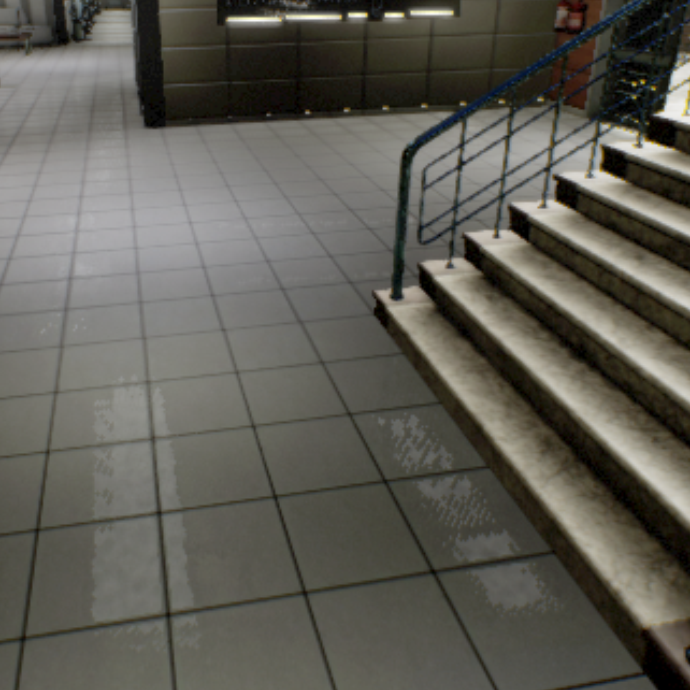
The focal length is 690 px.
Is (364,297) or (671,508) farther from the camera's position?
(364,297)

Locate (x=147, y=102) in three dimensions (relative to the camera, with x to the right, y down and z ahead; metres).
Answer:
(-2.76, -3.39, 8.92)

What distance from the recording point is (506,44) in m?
10.2

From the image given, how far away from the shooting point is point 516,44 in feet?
33.6

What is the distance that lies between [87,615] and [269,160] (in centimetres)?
617

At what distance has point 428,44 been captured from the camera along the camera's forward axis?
982 centimetres

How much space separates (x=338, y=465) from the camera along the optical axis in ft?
10.9

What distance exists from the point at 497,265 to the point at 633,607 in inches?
80.7

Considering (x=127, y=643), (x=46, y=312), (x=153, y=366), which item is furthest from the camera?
(x=46, y=312)

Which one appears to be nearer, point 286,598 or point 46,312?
point 286,598

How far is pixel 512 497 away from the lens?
323 centimetres

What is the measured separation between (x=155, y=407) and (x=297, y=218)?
3008 mm

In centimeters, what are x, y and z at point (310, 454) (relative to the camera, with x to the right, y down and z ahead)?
(-19, 49, 337)

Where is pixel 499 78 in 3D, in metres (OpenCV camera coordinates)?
(2.31, -4.09, 10.43)

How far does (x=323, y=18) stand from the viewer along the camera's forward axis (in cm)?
907

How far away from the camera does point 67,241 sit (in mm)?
5449

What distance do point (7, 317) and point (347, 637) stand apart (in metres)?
3.05

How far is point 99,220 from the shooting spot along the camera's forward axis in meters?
5.92

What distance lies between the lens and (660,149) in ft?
14.4

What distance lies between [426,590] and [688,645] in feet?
2.65

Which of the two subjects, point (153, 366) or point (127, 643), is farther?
point (153, 366)

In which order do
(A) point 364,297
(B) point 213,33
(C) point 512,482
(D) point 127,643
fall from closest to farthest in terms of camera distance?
(D) point 127,643 < (C) point 512,482 < (A) point 364,297 < (B) point 213,33

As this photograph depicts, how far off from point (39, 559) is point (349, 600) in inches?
47.1
